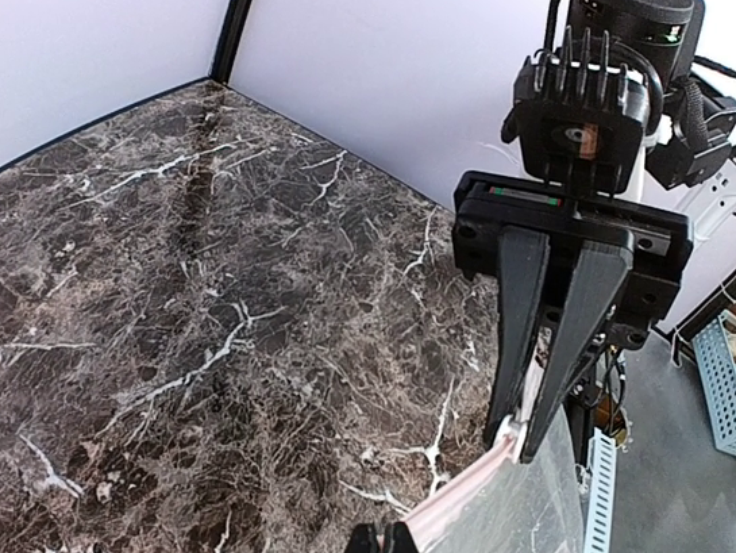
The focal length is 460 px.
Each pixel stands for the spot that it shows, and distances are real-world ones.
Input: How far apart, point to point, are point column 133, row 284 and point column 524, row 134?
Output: 40.4 centimetres
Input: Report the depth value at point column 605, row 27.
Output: 15.9 centimetres
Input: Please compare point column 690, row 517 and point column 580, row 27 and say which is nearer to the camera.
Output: Point column 580, row 27
